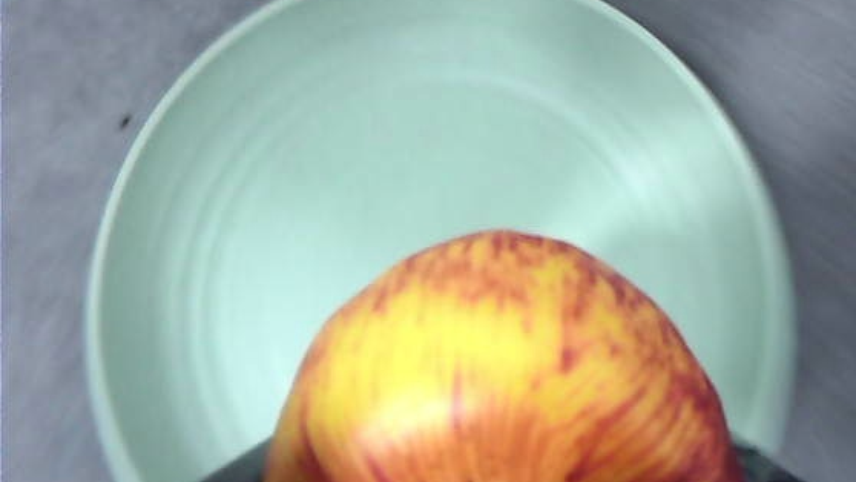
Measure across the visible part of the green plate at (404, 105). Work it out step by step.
Actual size: about 20.1 cm
Edge pixels: (95, 251), (762, 188)
Size in pixels = sqrt((762 - 95)^2 + (251 - 188)^2) = 670 px
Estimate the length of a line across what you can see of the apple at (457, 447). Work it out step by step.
Actual size: about 5.9 cm
Edge pixels: (270, 447), (732, 447)
Size in pixels = 732 - 270 = 462 px
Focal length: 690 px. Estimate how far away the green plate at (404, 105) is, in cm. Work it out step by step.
Distance from the camera = focal length * actual size / size in pixels = 690 * 20.1 / 670 = 20.7 cm
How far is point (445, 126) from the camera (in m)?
0.224
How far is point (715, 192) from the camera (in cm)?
19.6
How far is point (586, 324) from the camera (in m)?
0.082
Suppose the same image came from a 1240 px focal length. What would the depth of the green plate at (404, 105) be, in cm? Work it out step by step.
Distance from the camera = focal length * actual size / size in pixels = 1240 * 20.1 / 670 = 37.2 cm
